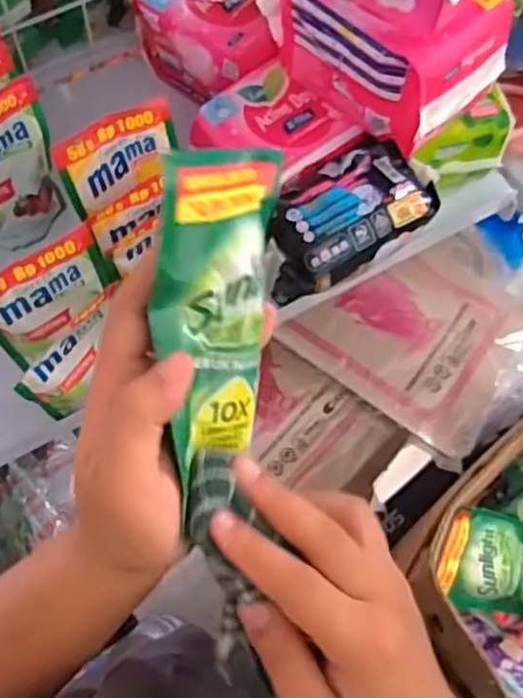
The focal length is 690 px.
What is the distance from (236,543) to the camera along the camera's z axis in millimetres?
276

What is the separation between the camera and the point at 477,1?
0.443 metres

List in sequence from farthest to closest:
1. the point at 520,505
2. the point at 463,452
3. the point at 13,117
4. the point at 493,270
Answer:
the point at 493,270 > the point at 463,452 > the point at 520,505 > the point at 13,117

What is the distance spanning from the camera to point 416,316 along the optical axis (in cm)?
85.5

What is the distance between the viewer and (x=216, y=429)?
0.973 feet

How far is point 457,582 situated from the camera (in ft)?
1.924

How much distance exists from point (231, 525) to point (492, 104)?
39.9 centimetres

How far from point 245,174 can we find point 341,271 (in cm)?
20.7

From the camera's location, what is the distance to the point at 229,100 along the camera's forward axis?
51.5 cm

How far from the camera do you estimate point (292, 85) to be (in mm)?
520

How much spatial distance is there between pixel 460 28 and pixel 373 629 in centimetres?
36.0

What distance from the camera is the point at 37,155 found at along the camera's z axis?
0.487 metres

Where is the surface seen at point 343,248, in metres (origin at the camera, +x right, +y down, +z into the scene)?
(0.055, -0.068, 0.471)

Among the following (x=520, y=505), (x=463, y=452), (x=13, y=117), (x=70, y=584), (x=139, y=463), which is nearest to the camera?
(x=139, y=463)

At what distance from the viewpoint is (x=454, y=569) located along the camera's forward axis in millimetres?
581

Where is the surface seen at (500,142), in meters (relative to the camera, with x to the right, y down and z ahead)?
(0.181, -0.157, 0.535)

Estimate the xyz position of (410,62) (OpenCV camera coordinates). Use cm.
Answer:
(9.0, -17.6, 42.8)

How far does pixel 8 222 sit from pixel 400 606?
394 mm

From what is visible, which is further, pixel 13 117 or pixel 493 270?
pixel 493 270

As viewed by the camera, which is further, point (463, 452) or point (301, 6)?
point (463, 452)

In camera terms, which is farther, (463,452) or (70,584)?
(463,452)

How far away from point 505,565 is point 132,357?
17.98 inches

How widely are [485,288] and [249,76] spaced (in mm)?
530
